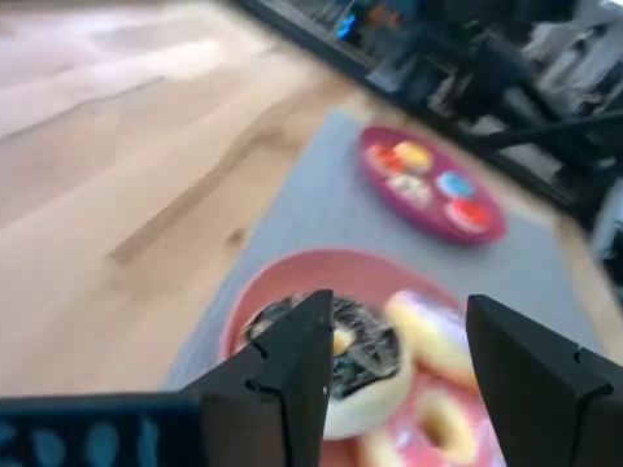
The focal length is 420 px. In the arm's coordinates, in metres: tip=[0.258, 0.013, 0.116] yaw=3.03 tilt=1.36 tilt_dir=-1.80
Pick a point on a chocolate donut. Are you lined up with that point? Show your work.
Chocolate donut: pixel (364, 359)
Spot straight below the gripper: below the picture
Gap right in the picture ≈ 0.022 m
Gap up in the picture ≈ 0.040 m
Picture right, in the arm's axes = (cos(yaw), sin(yaw)) = (cos(3.03), sin(3.03)) = (-0.994, 0.111)
Picture up, in the arm's axes = (-sin(yaw), cos(yaw)) = (-0.111, -0.994)
Move = gap right · picture right + gap up · picture up = 0.022 · (-0.994, 0.111) + 0.040 · (-0.111, -0.994) = (-0.026, -0.037) m
New position = tip + move = (0.258, 0.013) + (-0.026, -0.037) = (0.232, -0.024) m
Distance to move = √((-0.026)² + (-0.037)²) = 0.045 m
Lined up (within 0.02 m)? 0.045 ≥ 0.02, so no
